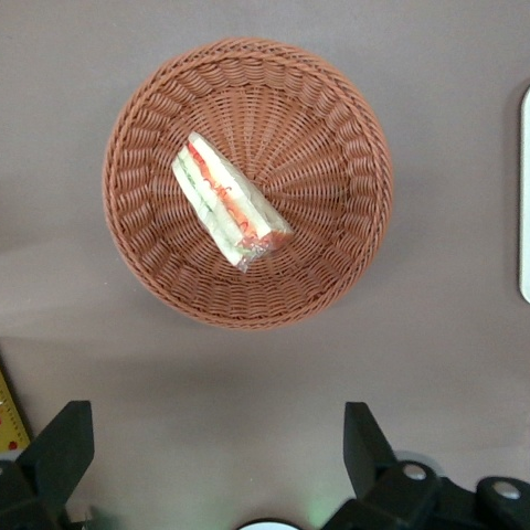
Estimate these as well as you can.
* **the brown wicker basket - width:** 11.3 inches
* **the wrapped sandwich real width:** 2.3 inches
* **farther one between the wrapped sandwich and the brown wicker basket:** The brown wicker basket
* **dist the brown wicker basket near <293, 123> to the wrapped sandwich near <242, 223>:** 5.5 inches
